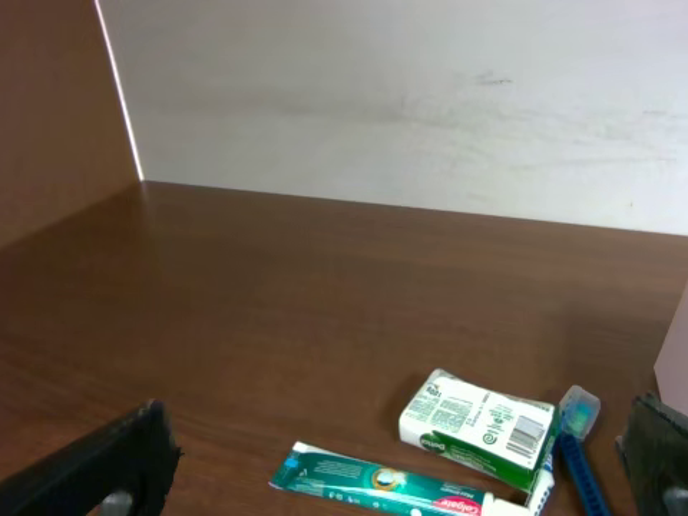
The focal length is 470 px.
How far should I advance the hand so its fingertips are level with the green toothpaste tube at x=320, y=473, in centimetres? 12 cm
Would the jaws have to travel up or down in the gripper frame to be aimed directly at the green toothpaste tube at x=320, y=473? down
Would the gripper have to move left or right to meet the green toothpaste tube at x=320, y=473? left
